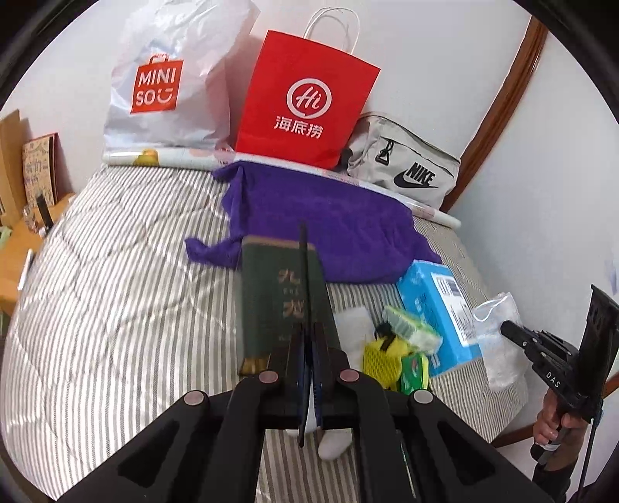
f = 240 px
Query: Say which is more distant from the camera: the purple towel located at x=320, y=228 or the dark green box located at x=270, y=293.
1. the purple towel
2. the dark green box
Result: 1
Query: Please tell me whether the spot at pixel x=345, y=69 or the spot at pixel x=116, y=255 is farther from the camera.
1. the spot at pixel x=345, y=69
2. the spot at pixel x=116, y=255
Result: 1
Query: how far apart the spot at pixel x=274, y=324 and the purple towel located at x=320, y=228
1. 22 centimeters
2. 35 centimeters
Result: 1
